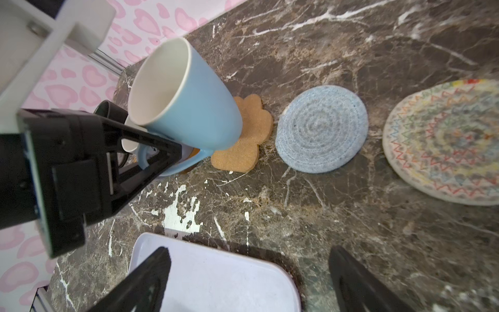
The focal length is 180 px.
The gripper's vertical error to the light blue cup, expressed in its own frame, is 5.8 centimeters up.
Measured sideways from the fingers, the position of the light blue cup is 5.0 centimeters left.
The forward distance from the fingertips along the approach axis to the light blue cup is 8.2 centimeters.
